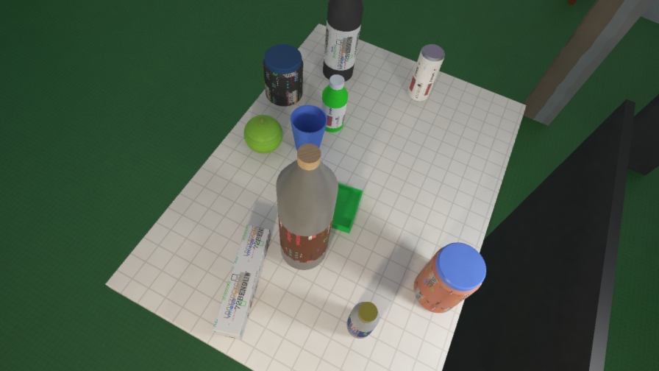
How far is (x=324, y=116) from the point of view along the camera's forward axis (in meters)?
0.826

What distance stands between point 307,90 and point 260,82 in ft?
3.348

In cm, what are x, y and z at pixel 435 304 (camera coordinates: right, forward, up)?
(18.0, 68.6, -20.1)

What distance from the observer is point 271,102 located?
94.3 centimetres

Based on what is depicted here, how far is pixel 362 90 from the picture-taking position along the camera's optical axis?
3.259ft

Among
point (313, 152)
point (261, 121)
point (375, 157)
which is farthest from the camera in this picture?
point (375, 157)

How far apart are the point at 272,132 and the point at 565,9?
7.811ft

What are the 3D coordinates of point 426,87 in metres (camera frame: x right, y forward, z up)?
(0.227, 0.945, 0.227)

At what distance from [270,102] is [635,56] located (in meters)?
2.288

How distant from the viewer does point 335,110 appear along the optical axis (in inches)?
33.65

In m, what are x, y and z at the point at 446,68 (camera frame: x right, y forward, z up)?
(0.596, 2.073, 0.599)

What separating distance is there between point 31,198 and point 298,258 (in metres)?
1.362

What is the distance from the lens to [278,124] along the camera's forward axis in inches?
33.11

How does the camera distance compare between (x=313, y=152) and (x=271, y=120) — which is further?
(x=271, y=120)

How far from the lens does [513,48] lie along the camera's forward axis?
2.189m

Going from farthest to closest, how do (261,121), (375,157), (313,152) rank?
(375,157) → (261,121) → (313,152)

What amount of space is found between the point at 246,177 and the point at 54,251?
103.2 centimetres

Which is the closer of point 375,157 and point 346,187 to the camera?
point 346,187

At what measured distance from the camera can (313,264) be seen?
0.737 meters

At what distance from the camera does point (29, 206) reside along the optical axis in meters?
1.519

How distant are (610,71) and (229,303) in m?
2.369

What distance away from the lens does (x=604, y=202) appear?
782mm
